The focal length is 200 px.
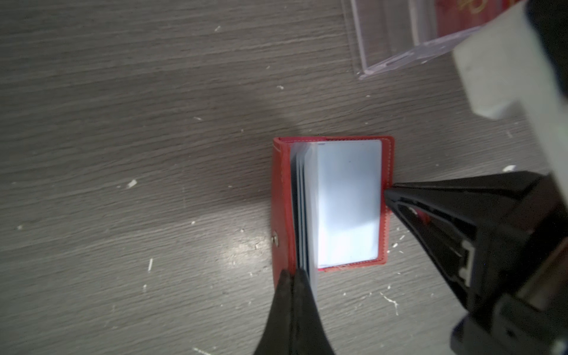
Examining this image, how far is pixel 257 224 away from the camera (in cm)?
15.4

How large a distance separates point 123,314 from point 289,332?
159mm

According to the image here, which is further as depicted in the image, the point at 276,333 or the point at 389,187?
the point at 389,187

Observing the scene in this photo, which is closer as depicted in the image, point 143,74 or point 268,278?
point 143,74

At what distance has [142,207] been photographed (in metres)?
0.138

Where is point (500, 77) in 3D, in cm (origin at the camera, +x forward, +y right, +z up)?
(6.8, 7.2, 3.0)

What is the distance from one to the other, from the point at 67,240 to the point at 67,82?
0.317ft

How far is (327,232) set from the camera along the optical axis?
158 millimetres

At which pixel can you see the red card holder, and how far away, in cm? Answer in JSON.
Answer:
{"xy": [385, 172], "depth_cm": 15.9}

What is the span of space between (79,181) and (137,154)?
0.040 meters

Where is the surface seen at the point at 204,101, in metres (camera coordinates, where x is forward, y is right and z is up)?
(0.136, -0.058, 0.044)

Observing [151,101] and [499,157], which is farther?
[499,157]

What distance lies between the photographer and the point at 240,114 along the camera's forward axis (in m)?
0.141

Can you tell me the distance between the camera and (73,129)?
0.125m

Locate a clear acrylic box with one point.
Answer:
[414,33]

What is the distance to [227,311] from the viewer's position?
0.525 feet

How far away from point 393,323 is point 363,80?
0.683 ft

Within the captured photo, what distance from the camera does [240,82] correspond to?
0.138m

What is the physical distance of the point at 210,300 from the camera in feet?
0.512
